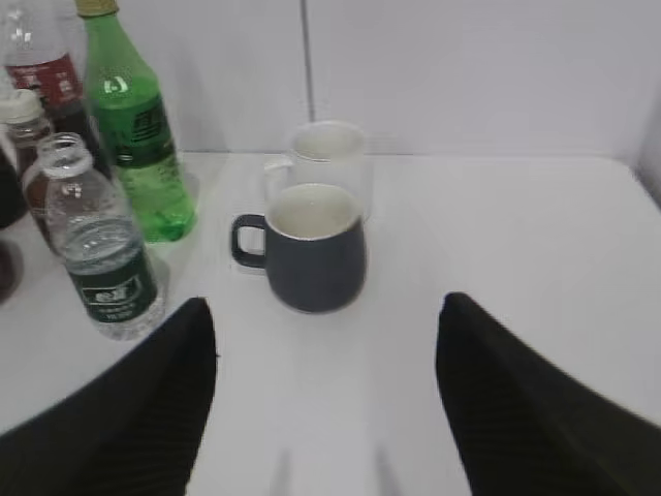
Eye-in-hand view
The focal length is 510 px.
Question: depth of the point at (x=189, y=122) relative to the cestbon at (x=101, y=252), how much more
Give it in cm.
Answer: About 27.5cm

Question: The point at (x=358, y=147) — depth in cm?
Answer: About 50.1cm

